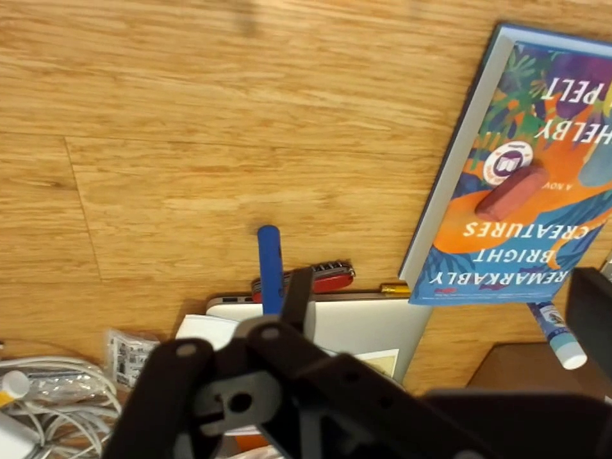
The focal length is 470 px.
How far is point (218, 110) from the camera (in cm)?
30.2
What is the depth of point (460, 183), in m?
0.33
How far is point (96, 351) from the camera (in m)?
0.43
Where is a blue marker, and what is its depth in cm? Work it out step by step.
Location: (576, 361)
Edges: (540, 303), (578, 367)
Apparent span = √((578 − 540)² + (367 − 303)²) = 74 px
Physical span ≈ 6.6 cm
Depth = focal length × physical span ÷ apparent span = 470 × 6.6 ÷ 74 = 41.9 cm
